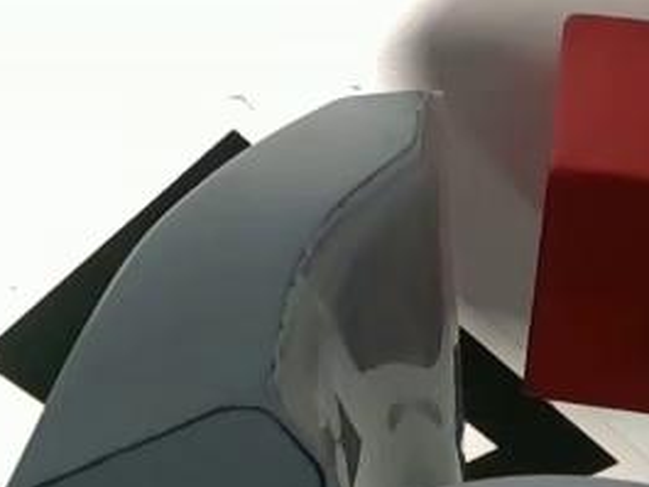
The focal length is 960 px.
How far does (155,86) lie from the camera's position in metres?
0.167

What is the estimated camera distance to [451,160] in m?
0.161

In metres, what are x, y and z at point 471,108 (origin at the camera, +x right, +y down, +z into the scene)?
(0.024, -0.022, 0.154)

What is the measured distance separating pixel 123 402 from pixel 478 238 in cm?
10.1

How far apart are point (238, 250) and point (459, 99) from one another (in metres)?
0.071

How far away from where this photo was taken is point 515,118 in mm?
153

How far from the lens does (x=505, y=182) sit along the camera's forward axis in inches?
6.35

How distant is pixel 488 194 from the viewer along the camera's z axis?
0.164 metres

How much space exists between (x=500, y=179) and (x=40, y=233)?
0.093 m

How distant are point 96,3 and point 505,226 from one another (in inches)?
3.09

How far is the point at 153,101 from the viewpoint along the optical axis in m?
0.169

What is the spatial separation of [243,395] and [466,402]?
0.126 metres

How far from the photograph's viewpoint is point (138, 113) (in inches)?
6.75

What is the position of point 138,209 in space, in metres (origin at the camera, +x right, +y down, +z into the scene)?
(-0.035, -0.007, 0.186)

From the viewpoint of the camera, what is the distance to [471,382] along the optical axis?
0.193m

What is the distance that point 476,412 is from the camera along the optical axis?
0.199 m

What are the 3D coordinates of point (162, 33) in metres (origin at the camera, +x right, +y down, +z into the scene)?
(-0.026, -0.035, 0.159)
